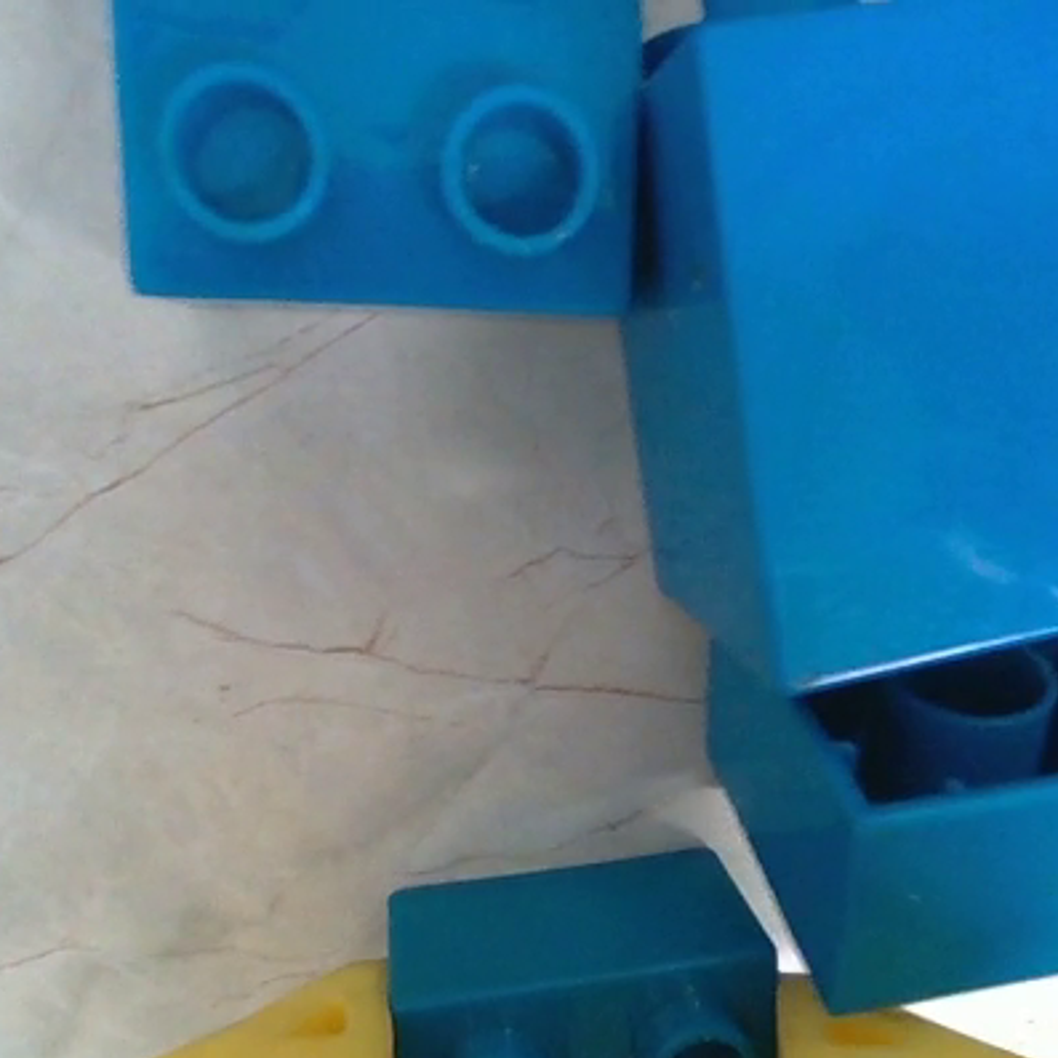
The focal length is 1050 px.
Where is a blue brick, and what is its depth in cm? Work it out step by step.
Pixel: (390, 153)
Opposite edges: (123, 157), (632, 157)
Size in pixels = 632 - 123 = 509 px
Physical size: about 3.1 cm
Distance from the camera = focal length * physical size / size in pixels = 1050 * 3.1 / 509 = 6.4 cm
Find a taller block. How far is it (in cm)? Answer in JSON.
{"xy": [923, 331], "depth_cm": 6.0}
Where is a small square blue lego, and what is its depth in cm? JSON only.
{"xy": [584, 1014], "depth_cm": 8.1}
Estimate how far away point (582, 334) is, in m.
0.088
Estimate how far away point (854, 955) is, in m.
0.074
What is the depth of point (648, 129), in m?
0.064
